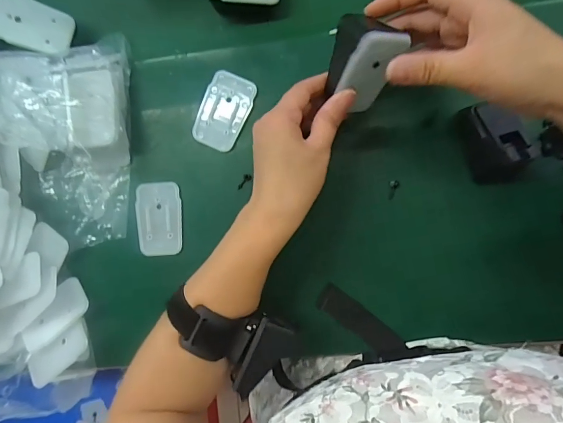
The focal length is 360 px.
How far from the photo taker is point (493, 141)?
0.297 metres

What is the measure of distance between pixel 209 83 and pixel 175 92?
0.034m

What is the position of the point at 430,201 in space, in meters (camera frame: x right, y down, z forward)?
(0.143, -0.009, 0.351)

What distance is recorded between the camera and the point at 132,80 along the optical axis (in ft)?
1.138

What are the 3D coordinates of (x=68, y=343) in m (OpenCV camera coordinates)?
(-0.202, 0.125, 0.346)

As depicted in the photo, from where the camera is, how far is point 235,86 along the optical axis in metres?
0.341

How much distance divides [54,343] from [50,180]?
0.512ft

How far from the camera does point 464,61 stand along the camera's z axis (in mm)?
226

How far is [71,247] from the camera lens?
1.166ft

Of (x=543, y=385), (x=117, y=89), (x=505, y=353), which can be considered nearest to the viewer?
(x=543, y=385)

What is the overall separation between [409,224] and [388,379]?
7.00 inches

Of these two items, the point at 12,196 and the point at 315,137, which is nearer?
the point at 315,137

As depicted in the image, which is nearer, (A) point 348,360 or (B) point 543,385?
(B) point 543,385

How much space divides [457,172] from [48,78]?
374 mm

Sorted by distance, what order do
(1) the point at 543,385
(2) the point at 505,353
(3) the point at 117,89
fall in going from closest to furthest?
(1) the point at 543,385
(2) the point at 505,353
(3) the point at 117,89

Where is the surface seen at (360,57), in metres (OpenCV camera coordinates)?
(0.054, -0.105, 0.249)

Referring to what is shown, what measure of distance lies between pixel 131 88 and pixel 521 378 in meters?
0.372

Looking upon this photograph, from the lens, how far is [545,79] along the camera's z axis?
213 millimetres

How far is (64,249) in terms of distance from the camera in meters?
0.354

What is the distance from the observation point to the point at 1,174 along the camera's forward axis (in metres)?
0.346

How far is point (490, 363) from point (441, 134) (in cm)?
19.8

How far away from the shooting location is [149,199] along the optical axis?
0.354 m

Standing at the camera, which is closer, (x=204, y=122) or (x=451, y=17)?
(x=451, y=17)
